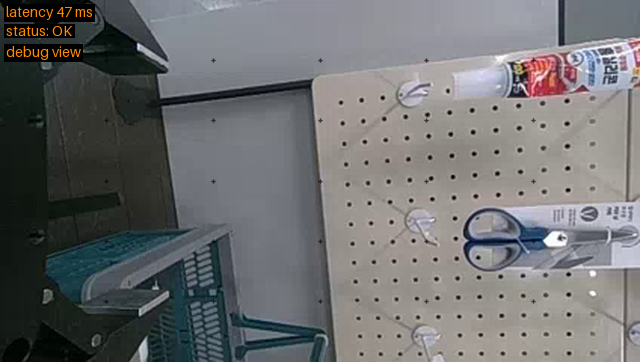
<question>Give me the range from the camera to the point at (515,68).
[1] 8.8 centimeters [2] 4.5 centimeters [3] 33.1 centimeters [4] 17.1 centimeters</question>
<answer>3</answer>
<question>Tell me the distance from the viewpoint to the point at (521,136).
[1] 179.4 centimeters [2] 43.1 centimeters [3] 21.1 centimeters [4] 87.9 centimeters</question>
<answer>2</answer>
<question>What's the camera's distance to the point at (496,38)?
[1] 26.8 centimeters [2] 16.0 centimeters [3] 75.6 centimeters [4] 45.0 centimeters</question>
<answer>4</answer>
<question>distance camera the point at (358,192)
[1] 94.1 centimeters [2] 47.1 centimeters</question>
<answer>2</answer>
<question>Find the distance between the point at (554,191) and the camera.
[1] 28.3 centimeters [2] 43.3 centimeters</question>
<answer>2</answer>
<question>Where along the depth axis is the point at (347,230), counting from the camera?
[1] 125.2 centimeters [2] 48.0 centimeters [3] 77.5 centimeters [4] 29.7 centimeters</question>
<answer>2</answer>
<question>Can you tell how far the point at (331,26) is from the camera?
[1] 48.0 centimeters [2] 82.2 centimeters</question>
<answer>1</answer>
